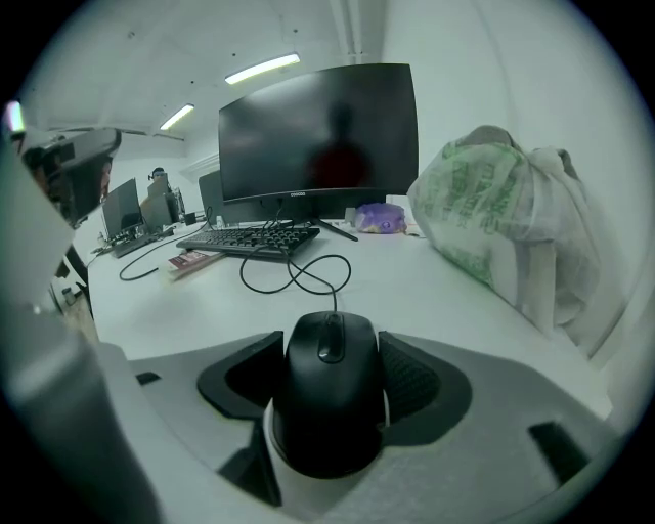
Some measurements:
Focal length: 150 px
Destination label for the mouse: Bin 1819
Which one is more in the foreground, point x=309, y=211 or the black wired computer mouse at x=331, y=398?
The black wired computer mouse at x=331, y=398.
Let me check the distance from the keyboard at x=252, y=237 to the dark monitor at x=319, y=132.
~0.317 metres.
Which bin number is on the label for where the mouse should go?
The label says the mouse should go to bin 1819.
How far back is point x=321, y=187 relative to the keyboard at x=252, y=237, as seen by the camera?
~0.076 metres.
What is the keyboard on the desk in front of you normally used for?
It is used for typing text and commands into a computer.
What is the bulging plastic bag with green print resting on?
The white desk
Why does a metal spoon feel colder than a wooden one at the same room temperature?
Metal conducts heat away from your hand faster than wood does.
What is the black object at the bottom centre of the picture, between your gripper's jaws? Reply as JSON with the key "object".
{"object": "computer mouse"}
